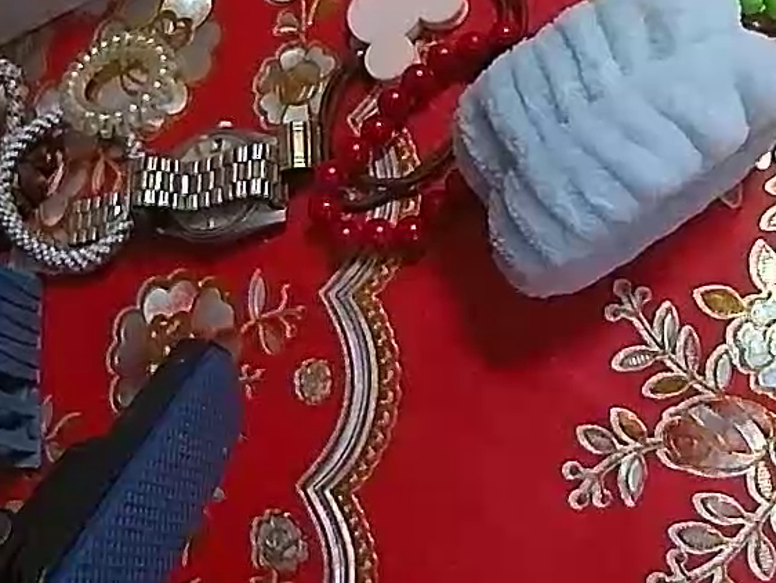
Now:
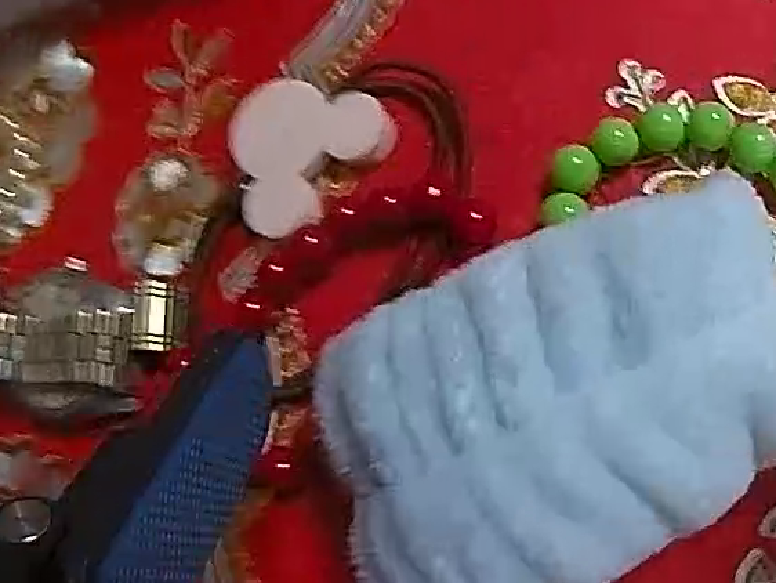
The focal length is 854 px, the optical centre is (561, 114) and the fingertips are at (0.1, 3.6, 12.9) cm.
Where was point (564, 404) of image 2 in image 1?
[627, 81]
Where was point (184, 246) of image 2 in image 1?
[312, 102]
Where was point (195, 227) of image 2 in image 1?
[320, 88]
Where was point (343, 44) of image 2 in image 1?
out of view
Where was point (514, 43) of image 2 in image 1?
out of view
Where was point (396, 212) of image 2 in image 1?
[479, 46]
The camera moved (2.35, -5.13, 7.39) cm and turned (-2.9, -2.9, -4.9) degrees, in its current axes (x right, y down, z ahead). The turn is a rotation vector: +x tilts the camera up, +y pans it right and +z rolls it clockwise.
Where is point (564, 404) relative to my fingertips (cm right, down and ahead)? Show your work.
Match in image 1: (627, 81)
Lens distortion: small
Corrected for the turn = (627, 81) rotated by (2.9, 2.9, 4.9) degrees = (675, 45)
Disparity in y = 45 - 404 = -359 px
Pixels from centre = 45 - 114 = -69 px
Depth = (focal length * move down - pixels from centre * move ahead) / disparity = (854 * (-5.13) - (-69) * 7.39) / (-359) = (-4381.02 - (-509.91)) / (-359) = -3871.11 / (-359) = 10.8 cm
Right of the camera = (x - centre x) * depth / focal length = (564 - 561) * 10.8 / 854 = 0.0 cm
Down from the camera = (y - centre y) * depth / focal length = (404 - 114) * 10.8 / 854 = 3.7 cm
From the fingertips = (right, down, depth) - fingertips = (0.0, 3.7, 10.8) - (0.1, 3.6, 12.9) = (-0.1, 0.1, -2.1) cm
Between the fingers? yes
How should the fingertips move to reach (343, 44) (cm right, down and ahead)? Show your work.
Match in image 1: out of view, so can't triangulate
Depth ~ 19.1 cm
Right of the camera = (x - centre x) * depth / focal length = (343 - 561) * 19.1 / 854 = -4.9 cm
Down from the camera = (y - centre y) * depth / focal length = (44 - 114) * 19.1 / 854 = -1.6 cm
From the fingertips = (right, down, depth) - fingertips = (-4.9, -1.6, 19.1) - (0.1, 3.6, 12.9) = (-5.0, -5.2, 6.2) cm
Between the fingers? no
